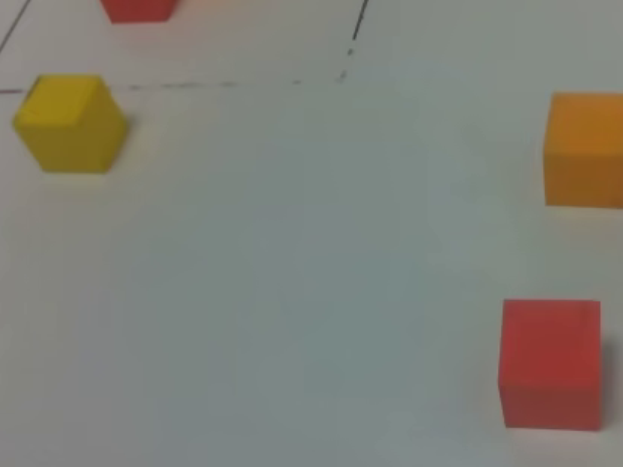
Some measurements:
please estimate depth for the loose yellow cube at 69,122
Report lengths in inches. 19.7
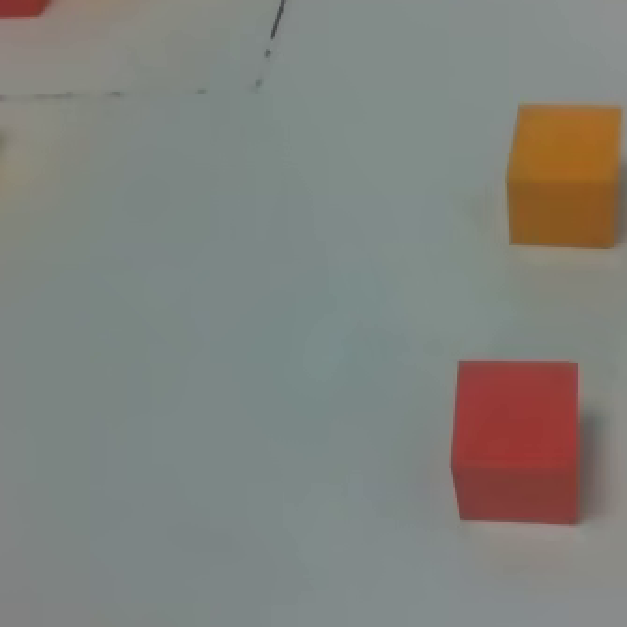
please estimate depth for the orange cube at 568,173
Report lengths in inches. 16.9
